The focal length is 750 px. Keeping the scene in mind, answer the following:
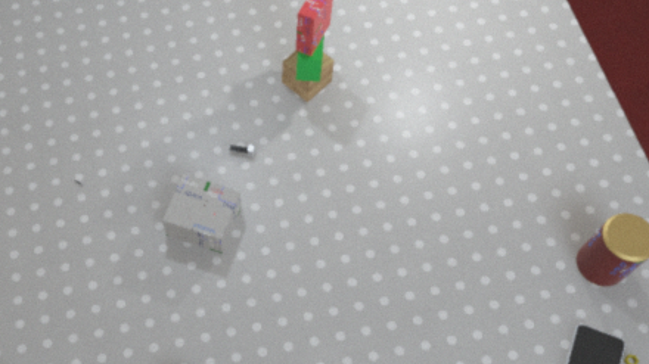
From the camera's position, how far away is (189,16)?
1390 mm

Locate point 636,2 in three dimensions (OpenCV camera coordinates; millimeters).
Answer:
(1017, -592, 2688)

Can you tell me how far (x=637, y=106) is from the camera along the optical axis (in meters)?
2.487

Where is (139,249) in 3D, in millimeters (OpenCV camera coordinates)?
(-297, 108, 1164)

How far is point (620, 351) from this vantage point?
3.731ft

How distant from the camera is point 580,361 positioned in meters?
1.125

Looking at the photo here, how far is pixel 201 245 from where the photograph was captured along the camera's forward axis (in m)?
1.167

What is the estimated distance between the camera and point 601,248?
1123 millimetres

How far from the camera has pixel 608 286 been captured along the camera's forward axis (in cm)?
118.9

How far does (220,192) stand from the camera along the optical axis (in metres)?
1.157

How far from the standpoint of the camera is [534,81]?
4.481ft
